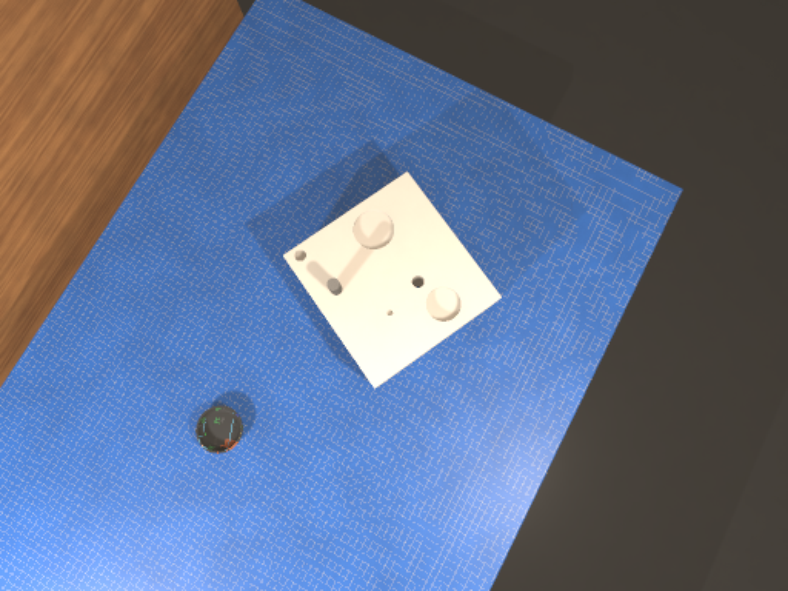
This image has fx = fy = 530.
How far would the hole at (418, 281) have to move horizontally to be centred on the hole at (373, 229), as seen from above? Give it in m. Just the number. 0.090
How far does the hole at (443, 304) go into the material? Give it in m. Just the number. 0.008
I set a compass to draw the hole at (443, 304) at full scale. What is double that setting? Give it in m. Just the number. 0.045
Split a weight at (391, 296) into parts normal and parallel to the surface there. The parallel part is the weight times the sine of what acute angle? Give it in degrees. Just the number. 0
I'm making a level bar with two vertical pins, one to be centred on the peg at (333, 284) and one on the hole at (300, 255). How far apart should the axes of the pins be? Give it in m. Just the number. 0.065
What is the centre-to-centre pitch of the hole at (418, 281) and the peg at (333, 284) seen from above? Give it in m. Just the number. 0.105
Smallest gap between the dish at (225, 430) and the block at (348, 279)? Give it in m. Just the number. 0.172
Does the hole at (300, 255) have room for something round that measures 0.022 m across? no
